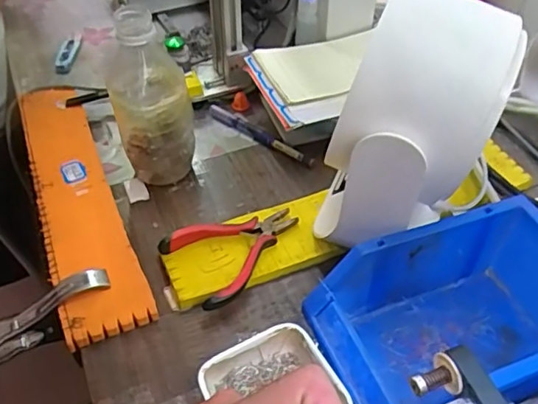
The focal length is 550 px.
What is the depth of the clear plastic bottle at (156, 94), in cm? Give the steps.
Edges: (125, 5), (173, 184)
Actual span across the view ≈ 17.0 cm
Span in the image = √((173 - 125)² + (184 - 5)²) = 185 px
Distance from the camera = focal length × actual span / span in the image = 550 × 17.0 / 185 = 50.5 cm
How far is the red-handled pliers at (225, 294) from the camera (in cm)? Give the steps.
Edges: (157, 247), (298, 221)
Actual span across the view ≈ 11.9 cm
Span in the image = √((298 - 157)² + (247 - 221)²) = 143 px
Distance from the camera = focal length × actual span / span in the image = 550 × 11.9 / 143 = 45.8 cm
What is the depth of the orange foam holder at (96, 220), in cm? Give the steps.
Edges: (33, 91), (115, 335)
Actual span across the view ≈ 24.7 cm
Span in the image = √((115 - 33)² + (335 - 91)²) = 257 px
Distance from the camera = focal length × actual span / span in the image = 550 × 24.7 / 257 = 52.9 cm
